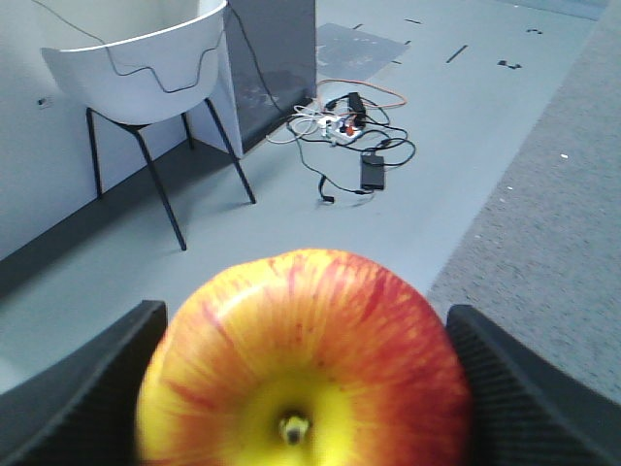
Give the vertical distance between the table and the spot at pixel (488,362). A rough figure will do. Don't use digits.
thirty-seven centimetres

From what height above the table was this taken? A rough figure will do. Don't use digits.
forty-six centimetres

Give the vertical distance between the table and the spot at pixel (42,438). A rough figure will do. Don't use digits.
thirty-nine centimetres

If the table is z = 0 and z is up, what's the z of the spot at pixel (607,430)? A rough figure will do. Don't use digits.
thirty-nine centimetres

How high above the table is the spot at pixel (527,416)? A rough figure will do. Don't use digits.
thirty-eight centimetres

